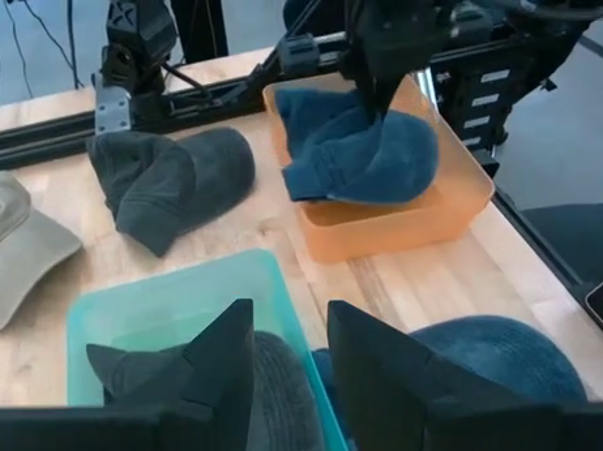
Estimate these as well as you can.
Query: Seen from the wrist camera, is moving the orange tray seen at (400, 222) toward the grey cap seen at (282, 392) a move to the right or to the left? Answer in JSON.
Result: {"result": "left"}
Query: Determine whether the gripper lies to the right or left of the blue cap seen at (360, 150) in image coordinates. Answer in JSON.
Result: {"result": "left"}
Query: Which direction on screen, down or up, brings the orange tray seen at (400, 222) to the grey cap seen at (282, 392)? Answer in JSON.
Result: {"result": "down"}
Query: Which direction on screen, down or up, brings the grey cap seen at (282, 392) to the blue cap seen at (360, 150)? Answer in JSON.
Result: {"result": "up"}
